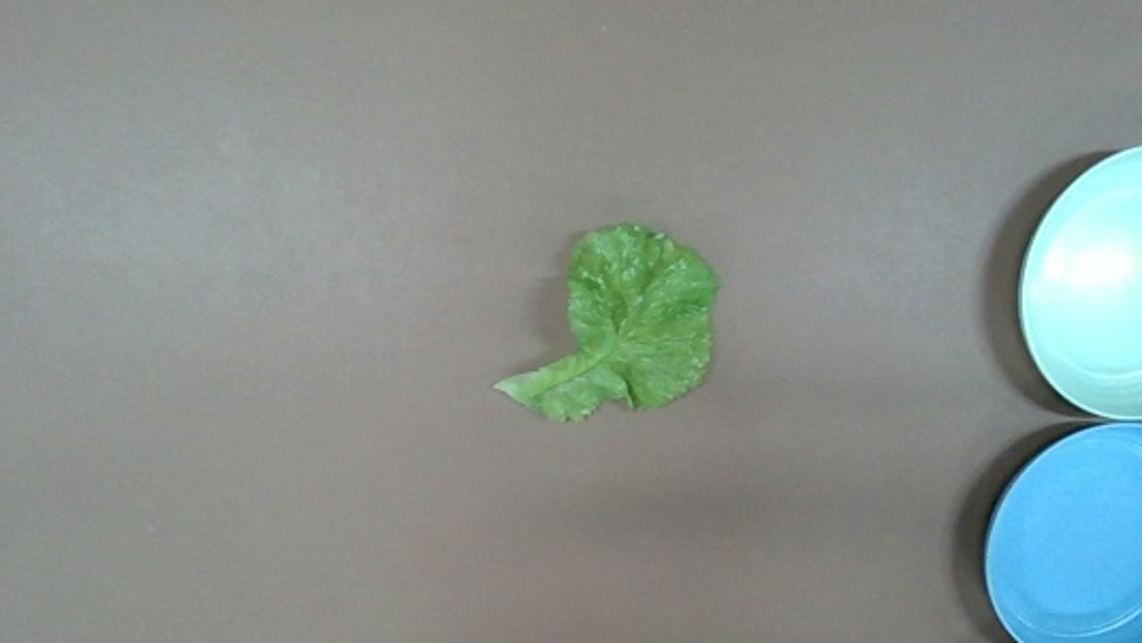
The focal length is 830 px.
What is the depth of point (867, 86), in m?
0.58
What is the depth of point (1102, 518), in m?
0.65
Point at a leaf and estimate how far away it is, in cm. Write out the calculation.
Location: (641, 291)
Edge pixels: (578, 419), (678, 245)
Apparent span = √((678 - 578)² + (419 - 245)²) = 201 px
Actual span ≈ 14.0 cm
Depth = focal length × actual span / apparent span = 830 × 14.0 / 201 = 57.8 cm
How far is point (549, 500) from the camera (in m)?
0.61
